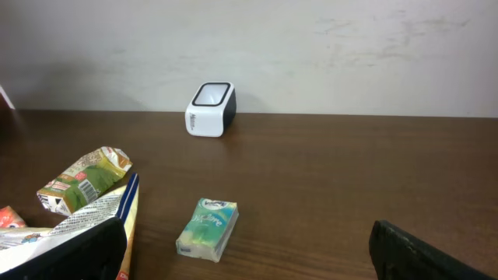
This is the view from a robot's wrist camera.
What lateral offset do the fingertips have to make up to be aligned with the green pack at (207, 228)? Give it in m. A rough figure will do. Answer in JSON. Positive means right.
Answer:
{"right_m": -0.05}
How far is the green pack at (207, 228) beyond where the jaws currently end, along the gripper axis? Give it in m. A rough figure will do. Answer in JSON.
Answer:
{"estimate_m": 0.15}
